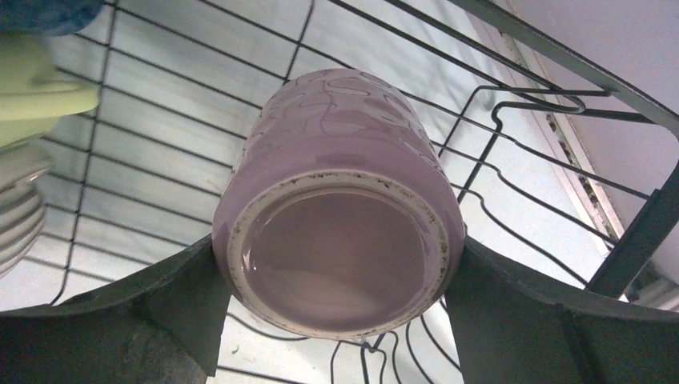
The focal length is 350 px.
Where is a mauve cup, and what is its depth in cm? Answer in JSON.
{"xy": [338, 230], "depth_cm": 10.7}
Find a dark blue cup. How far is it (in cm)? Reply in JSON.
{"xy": [55, 18], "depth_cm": 19.4}
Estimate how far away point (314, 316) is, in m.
0.119
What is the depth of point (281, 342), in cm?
35.9
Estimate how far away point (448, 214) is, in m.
0.105
